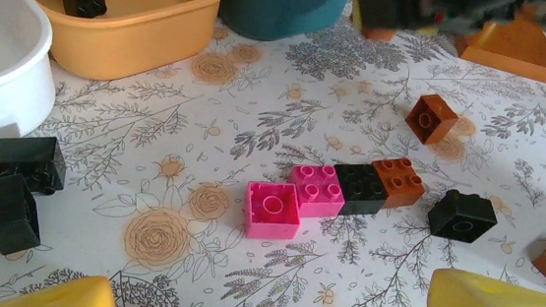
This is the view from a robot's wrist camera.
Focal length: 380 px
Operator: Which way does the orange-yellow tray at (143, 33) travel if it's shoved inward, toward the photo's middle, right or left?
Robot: right
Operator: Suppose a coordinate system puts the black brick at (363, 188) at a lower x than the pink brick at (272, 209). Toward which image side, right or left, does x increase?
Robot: left
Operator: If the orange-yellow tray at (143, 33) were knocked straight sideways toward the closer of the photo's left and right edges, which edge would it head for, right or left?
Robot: left
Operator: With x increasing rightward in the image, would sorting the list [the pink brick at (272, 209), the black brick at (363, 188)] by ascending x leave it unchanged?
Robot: yes
